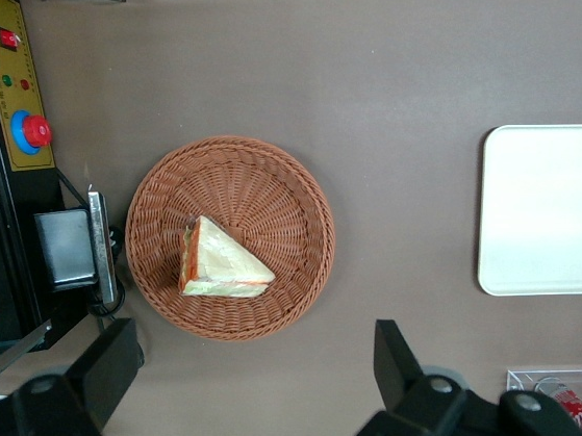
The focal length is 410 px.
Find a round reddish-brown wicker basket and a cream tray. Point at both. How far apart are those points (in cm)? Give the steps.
Round reddish-brown wicker basket: at (267, 180), depth ≈ 59.0 cm
Cream tray: at (557, 211), depth ≈ 62.3 cm
Gap in the image plane ≈ 45.1 cm
Depth gap = 62.3 − 59.0 = 3.3 cm
Total distance = √(gap in the image plane² + depth gap²) = √(45.1² + 3.3²) = 45.2 cm
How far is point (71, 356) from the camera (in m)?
0.64
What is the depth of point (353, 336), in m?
0.64
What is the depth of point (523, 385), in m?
0.66
